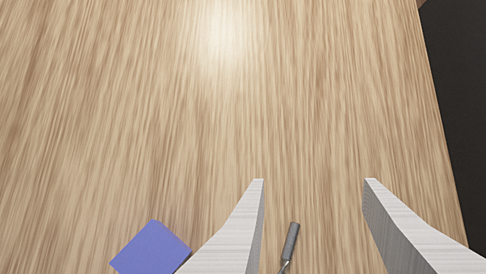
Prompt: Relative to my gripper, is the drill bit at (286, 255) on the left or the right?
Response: Left

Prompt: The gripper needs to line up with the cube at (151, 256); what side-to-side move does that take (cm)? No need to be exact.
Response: Left: 13 centimetres

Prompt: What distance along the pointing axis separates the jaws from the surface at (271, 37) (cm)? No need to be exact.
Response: 33 centimetres

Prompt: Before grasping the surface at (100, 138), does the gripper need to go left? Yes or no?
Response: Yes

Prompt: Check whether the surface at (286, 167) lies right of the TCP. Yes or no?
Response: No

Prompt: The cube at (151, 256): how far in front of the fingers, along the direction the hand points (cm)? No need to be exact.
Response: 9 centimetres

